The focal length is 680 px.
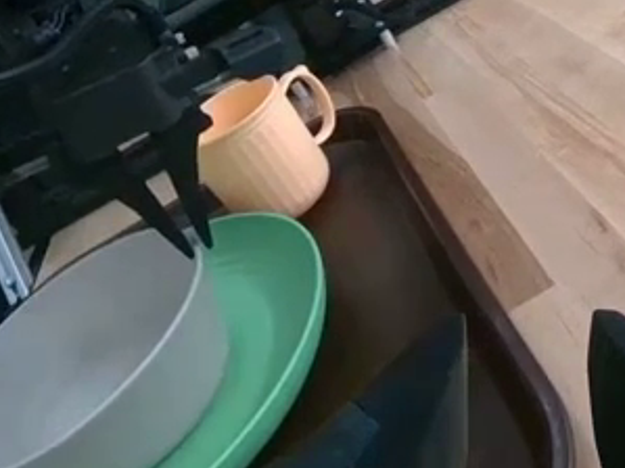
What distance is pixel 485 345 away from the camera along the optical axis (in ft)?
1.07

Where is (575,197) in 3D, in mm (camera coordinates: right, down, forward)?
(155, -22, 379)

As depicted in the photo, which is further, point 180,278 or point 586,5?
point 586,5

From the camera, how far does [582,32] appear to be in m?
0.52

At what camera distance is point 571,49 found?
50.8cm

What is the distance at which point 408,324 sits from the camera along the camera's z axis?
376 millimetres

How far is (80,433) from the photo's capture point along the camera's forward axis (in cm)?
33.4

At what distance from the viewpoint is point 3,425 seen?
0.44m

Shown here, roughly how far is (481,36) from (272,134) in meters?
0.25

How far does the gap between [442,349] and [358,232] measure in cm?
38.6

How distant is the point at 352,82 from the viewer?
68.7 centimetres

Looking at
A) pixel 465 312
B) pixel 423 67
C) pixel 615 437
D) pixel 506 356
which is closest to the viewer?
pixel 615 437

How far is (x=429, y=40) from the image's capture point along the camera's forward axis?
2.204ft

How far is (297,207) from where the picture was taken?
522mm

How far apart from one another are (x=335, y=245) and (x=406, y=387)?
40.1 centimetres

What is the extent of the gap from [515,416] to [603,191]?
15.4cm

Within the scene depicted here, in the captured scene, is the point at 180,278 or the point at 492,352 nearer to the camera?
the point at 492,352

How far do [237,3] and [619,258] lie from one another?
83.2cm

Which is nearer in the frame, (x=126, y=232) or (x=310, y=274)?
(x=310, y=274)

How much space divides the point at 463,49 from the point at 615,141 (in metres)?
0.25

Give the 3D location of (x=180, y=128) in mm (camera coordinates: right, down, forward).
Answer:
(-66, -55, 370)

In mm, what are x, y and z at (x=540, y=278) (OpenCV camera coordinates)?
(121, 24, 347)

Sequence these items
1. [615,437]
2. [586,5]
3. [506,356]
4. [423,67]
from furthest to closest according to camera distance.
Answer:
[423,67] → [586,5] → [506,356] → [615,437]
